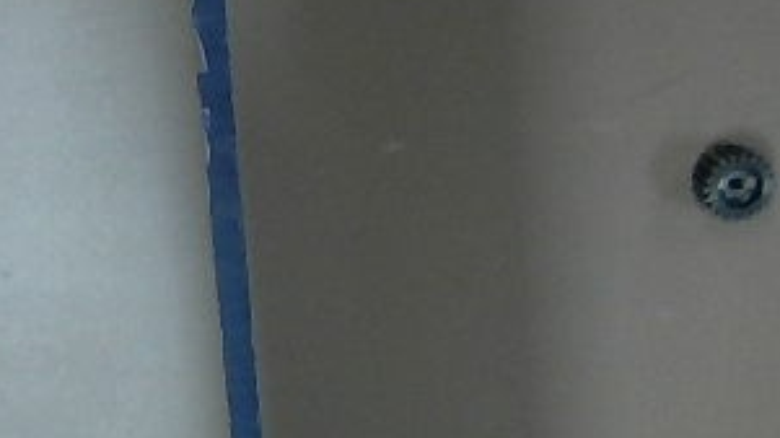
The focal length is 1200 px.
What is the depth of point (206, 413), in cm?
38.2
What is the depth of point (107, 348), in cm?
37.6
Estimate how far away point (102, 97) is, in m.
0.35
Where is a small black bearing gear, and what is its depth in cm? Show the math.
Position in the image: (729, 174)
Endpoints: (693, 181), (773, 181)
Apparent span = 773 - 693 = 80 px
Physical span ≈ 2.2 cm
Depth = focal length · physical span / apparent span = 1200 · 2.2 / 80 = 33.0 cm
